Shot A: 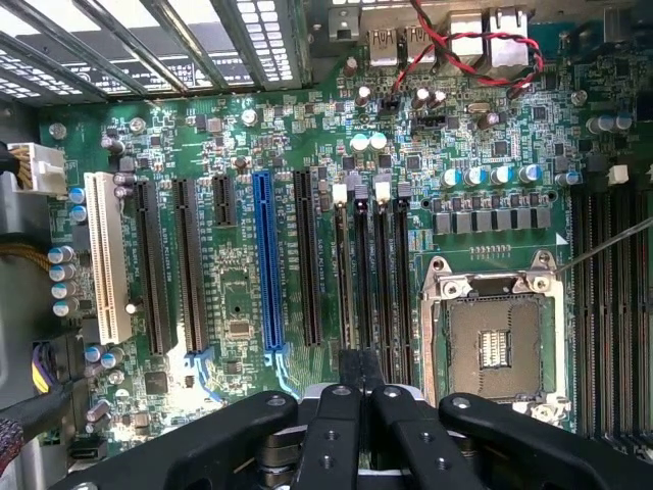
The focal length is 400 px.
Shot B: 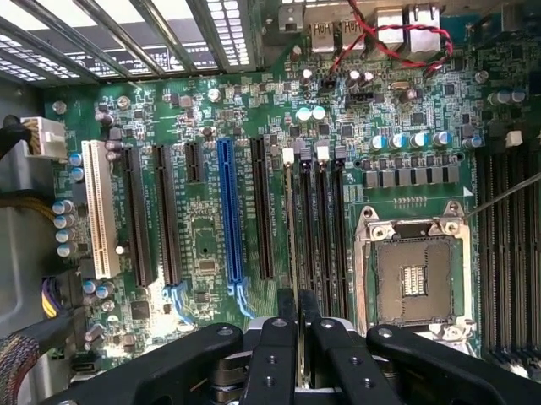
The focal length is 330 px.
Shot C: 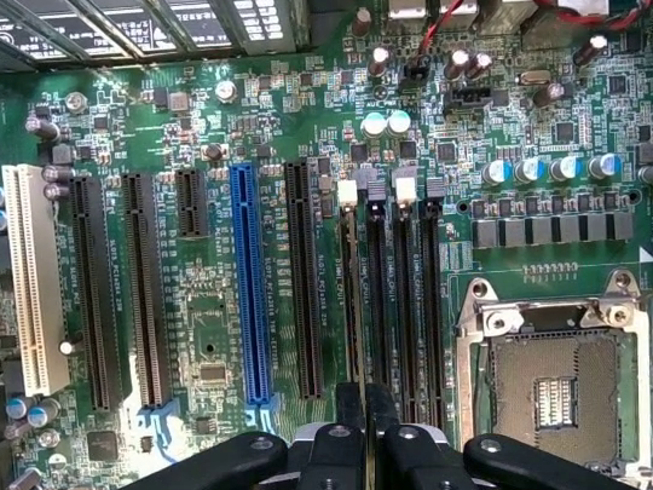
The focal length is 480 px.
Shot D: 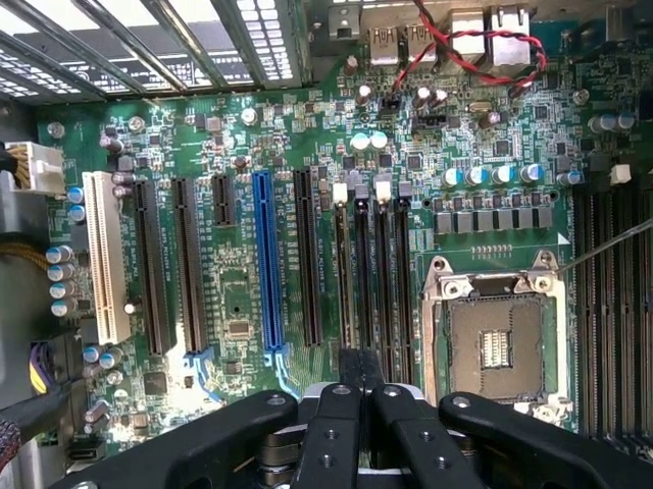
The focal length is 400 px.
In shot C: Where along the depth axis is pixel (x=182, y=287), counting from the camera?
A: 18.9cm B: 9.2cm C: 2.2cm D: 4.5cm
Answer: A
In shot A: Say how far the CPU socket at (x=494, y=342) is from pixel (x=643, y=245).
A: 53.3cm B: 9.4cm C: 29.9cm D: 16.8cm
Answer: B
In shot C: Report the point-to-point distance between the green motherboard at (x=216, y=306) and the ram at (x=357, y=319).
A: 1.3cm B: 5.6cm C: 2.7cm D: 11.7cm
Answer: B
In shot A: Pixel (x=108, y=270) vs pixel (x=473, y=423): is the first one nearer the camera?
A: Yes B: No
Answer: B
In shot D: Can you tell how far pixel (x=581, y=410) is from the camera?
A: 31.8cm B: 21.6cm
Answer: B
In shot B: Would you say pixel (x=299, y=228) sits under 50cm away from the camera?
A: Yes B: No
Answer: A
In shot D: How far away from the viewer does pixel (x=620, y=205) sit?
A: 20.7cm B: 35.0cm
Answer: A
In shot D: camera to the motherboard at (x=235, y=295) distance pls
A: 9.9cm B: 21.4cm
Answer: B
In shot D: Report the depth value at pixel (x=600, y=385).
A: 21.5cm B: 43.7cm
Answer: A
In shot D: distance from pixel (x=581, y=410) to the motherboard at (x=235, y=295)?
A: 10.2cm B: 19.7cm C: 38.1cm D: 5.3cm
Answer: B
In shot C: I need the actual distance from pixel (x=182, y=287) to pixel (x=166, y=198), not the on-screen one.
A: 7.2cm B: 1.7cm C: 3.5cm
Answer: C
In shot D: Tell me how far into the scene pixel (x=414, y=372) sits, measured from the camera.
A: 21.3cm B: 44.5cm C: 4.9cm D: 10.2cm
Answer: A
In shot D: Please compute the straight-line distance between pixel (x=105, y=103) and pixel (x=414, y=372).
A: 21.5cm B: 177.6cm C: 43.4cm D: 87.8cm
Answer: A
